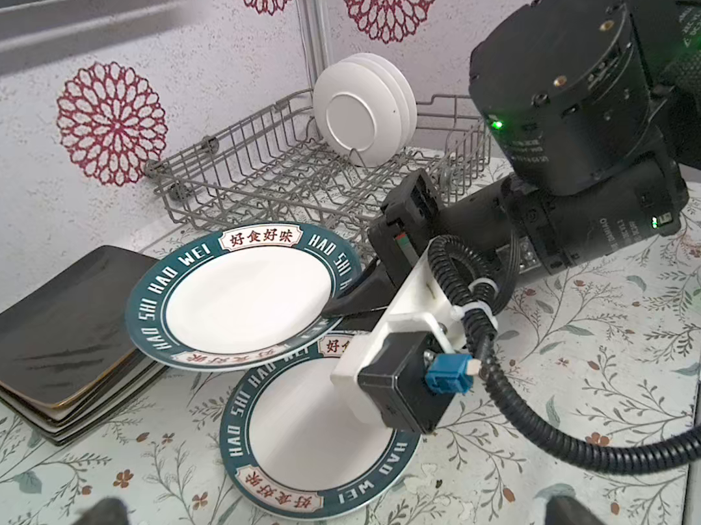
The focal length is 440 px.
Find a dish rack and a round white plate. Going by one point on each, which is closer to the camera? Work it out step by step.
Dish rack: at (259, 171), depth ≈ 86.6 cm
Round white plate: at (355, 101), depth ≈ 68.6 cm
Depths: 68.6 < 86.6
Answer: round white plate
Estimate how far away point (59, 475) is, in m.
0.395
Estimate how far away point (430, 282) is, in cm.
21.6
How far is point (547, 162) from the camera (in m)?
0.170
